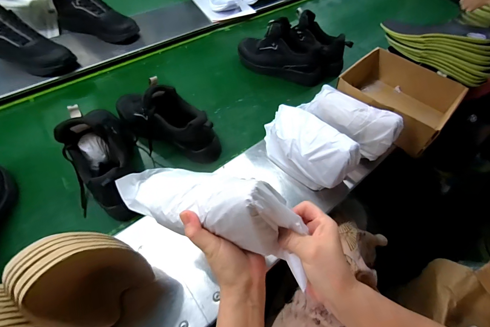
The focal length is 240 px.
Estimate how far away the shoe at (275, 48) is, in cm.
77.7
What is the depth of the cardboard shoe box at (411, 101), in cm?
67.3
